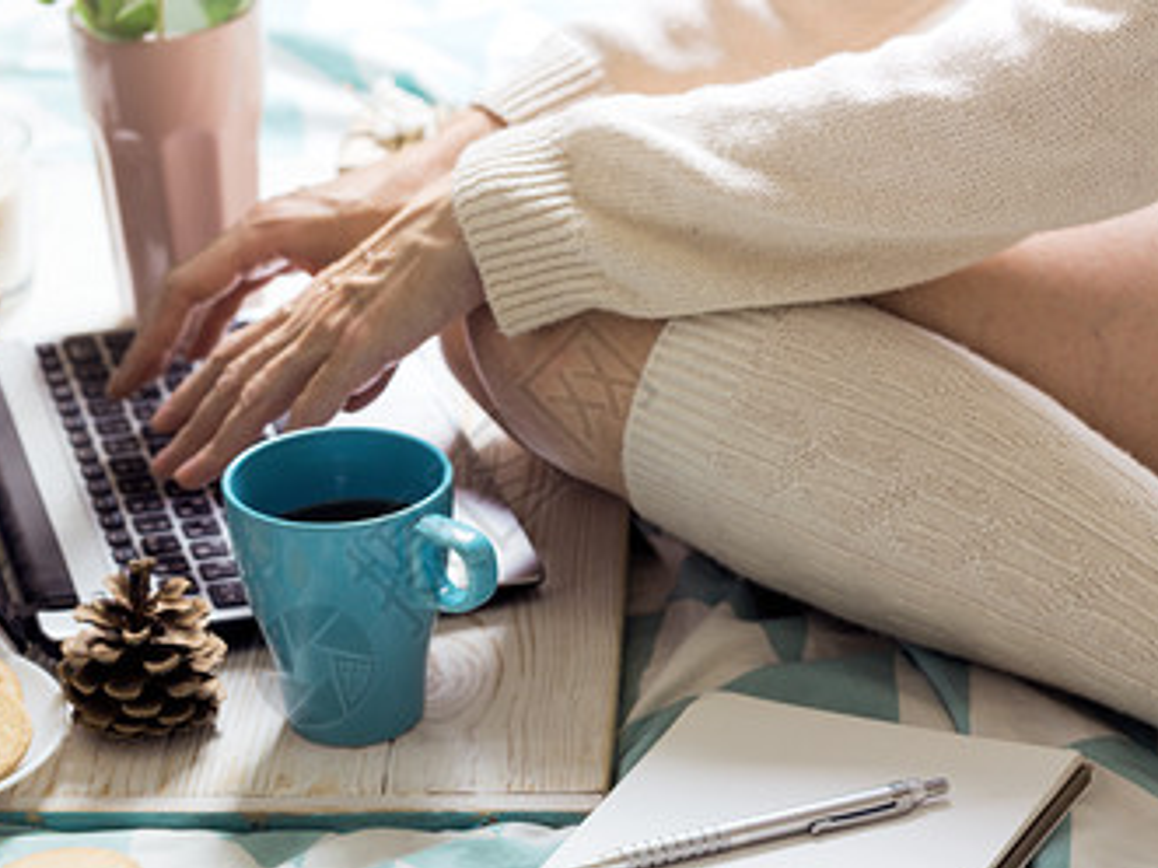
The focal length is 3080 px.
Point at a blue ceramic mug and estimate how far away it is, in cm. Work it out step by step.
Location: (351, 572)
Edge pixels: (337, 428), (372, 743)
Apparent span = √((372 - 337)² + (743 - 428)²) = 317 px
Physical span ≈ 11.4 cm
Depth = focal length · physical span / apparent span = 3080 · 11.4 / 317 = 110.8 cm
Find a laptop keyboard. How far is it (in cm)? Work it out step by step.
Location: (131, 474)
Edge pixels: (61, 341), (225, 617)
Apparent span = √((225 - 61)² + (617 - 341)²) = 321 px
Physical span ≈ 13.2 cm
Depth = focal length · physical span / apparent span = 3080 · 13.2 / 321 = 126.7 cm
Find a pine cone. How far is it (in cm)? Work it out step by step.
Location: (145, 659)
Edge pixels: (138, 736), (148, 558)
Apparent span = √((148 - 138)² + (736 - 558)²) = 178 px
Physical span ≈ 6.5 cm
Depth = focal length · physical span / apparent span = 3080 · 6.5 / 178 = 112.5 cm
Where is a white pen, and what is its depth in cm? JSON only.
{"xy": [771, 827], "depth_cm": 106.0}
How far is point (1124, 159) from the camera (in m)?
1.153
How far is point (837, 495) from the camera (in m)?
1.159
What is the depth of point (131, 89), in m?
1.357
